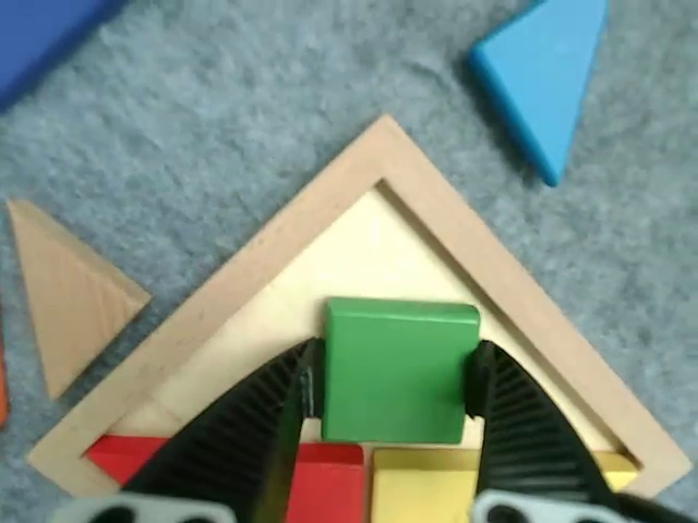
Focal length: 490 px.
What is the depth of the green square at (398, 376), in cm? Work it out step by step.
Real size ≈ 3.5 cm
Edges: (396, 442), (402, 300)
Apparent size = √((402 - 396)² + (442 - 300)²) = 142 px
Depth = focal length · real size / apparent size = 490 · 3.5 / 142 = 12.1 cm
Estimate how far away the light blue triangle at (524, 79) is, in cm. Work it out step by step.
Real size ≈ 2.4 cm
Edges: (468, 65), (584, 94)
Apparent size = √((584 - 468)² + (94 - 65)²) = 120 px
Depth = focal length · real size / apparent size = 490 · 2.4 / 120 = 9.8 cm
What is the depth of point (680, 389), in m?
0.13
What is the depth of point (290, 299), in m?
0.12
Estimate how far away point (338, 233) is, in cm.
11.3
